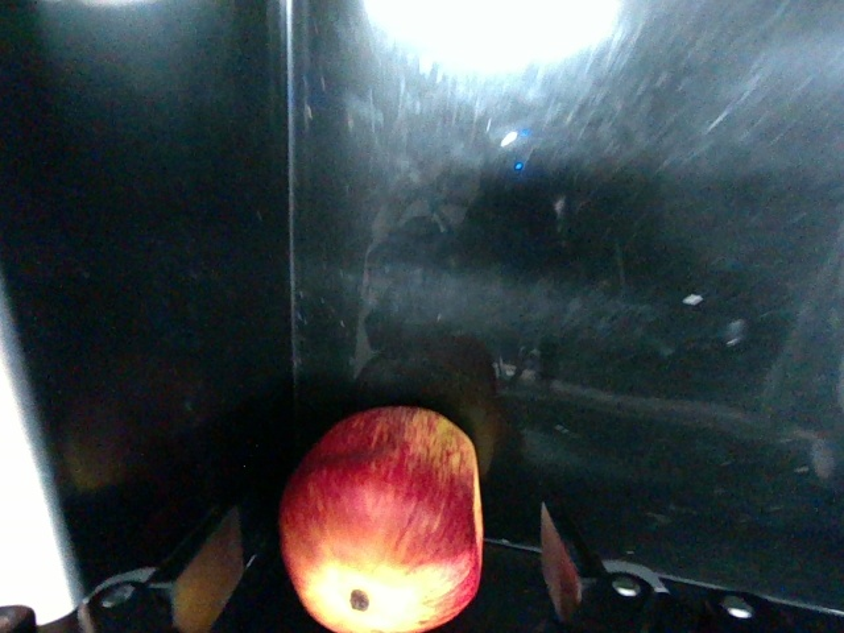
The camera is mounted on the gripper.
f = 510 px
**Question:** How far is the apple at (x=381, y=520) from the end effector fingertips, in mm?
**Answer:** about 16 millimeters

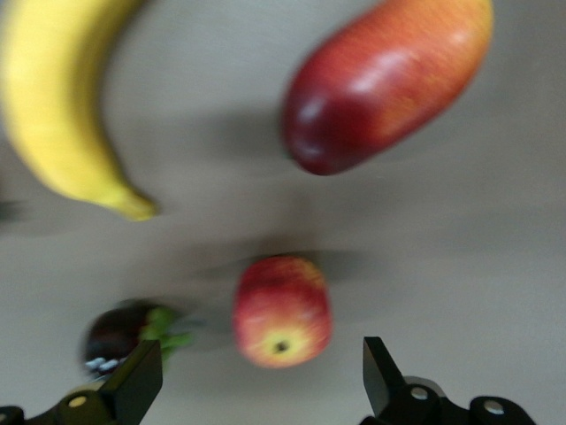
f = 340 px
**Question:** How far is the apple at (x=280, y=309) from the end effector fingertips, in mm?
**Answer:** about 47 millimeters

